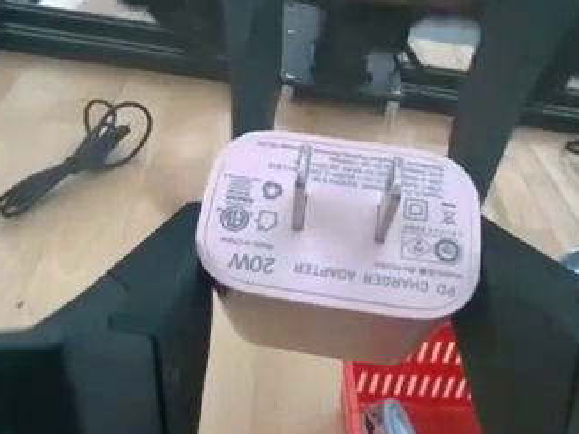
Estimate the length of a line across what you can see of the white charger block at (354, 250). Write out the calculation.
Actual size ≈ 4.2 cm
Edge pixels: (198, 230), (478, 267)
Size in pixels = √((478 - 198)² + (267 - 230)²) = 282 px
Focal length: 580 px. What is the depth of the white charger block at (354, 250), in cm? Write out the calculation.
Depth = focal length · actual size / size in pixels = 580 · 4.2 / 282 = 8.6 cm
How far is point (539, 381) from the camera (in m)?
0.072
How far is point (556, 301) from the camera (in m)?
0.072
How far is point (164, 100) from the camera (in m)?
0.538
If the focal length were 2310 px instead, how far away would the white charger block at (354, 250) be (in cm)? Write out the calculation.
Depth = focal length · actual size / size in pixels = 2310 · 4.2 / 282 = 34.4 cm
